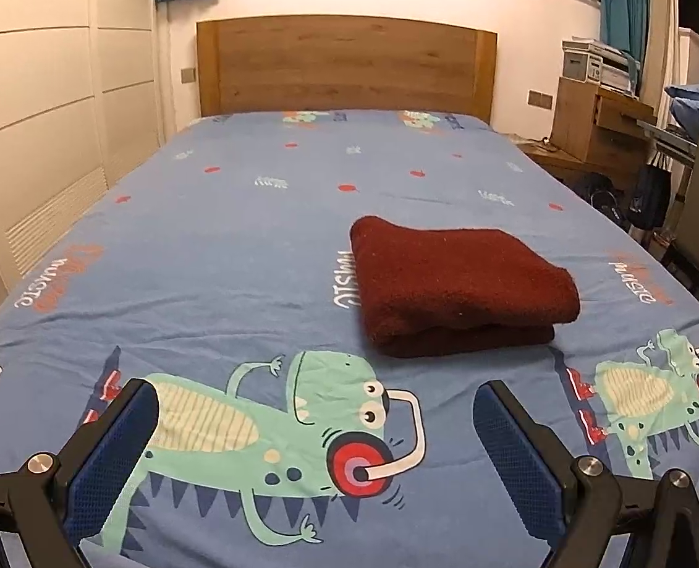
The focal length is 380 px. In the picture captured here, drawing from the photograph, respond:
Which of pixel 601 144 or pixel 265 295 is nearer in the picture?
pixel 265 295

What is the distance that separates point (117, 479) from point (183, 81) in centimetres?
221.3

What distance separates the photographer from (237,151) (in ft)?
3.677

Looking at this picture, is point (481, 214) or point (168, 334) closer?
point (168, 334)

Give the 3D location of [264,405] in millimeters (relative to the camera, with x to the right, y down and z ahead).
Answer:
(-83, 122, 362)

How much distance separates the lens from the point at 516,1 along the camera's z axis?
1.531 meters

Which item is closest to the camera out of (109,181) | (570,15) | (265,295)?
(265,295)

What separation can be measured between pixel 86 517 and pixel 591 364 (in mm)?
519

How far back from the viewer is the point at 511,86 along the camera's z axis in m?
1.822

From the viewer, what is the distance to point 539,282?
0.456 m

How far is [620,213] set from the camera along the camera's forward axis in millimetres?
1650

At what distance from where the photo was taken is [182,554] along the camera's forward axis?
228 mm

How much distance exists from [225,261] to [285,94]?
60.52 inches

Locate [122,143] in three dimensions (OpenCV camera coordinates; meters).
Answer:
(-1.017, -0.637, 1.417)

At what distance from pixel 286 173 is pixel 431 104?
127.7 cm

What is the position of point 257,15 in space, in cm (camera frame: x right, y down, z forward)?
(-44.5, -139.4, 158.0)

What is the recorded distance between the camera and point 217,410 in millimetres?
349

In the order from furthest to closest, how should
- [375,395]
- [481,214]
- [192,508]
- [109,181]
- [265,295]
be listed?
[109,181] > [481,214] > [265,295] > [375,395] > [192,508]

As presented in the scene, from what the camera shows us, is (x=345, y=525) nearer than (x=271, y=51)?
Yes

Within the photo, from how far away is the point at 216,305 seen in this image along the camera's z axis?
48.0 centimetres

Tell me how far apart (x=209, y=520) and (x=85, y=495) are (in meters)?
0.256

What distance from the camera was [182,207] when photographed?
2.451 feet

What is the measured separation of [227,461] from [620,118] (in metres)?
2.188
